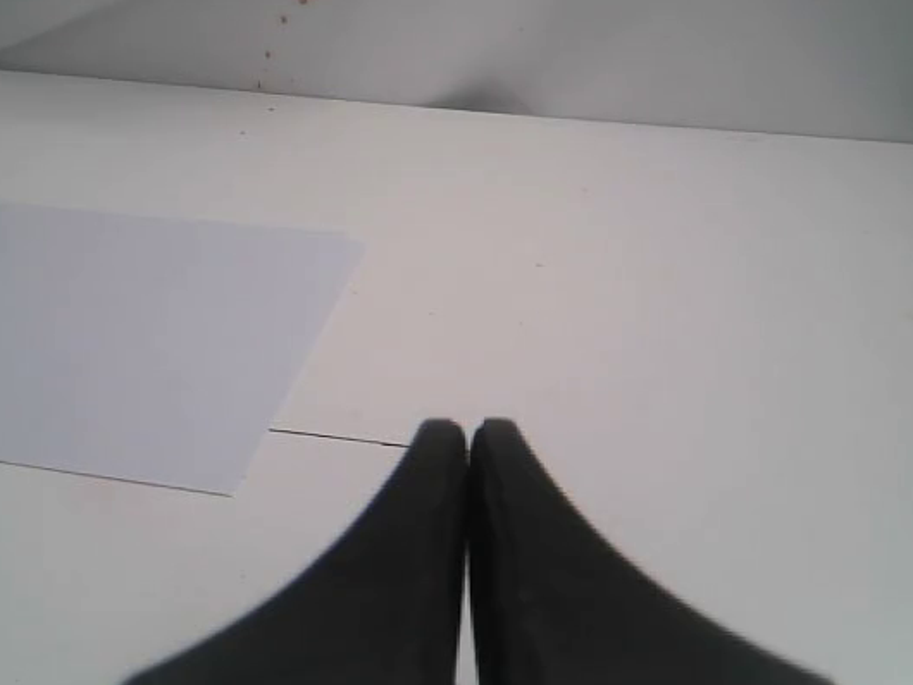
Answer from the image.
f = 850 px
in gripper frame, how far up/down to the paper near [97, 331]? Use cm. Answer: 10.0 down
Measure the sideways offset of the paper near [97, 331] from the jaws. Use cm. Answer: 18.0 left
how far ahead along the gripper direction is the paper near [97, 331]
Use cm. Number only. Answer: 30.1
